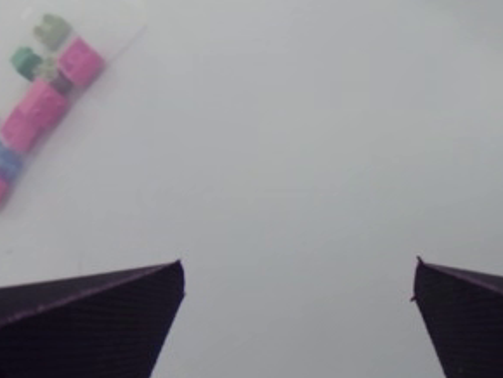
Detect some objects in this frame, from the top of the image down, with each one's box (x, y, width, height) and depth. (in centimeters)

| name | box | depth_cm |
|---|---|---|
| green block | [33, 14, 40, 38] | 35.2 |
| pink block | [57, 36, 47, 51] | 28.1 |
| green block | [10, 47, 32, 34] | 29.6 |
| pink block | [16, 78, 52, 52] | 27.0 |
| pink block | [0, 106, 43, 48] | 26.7 |

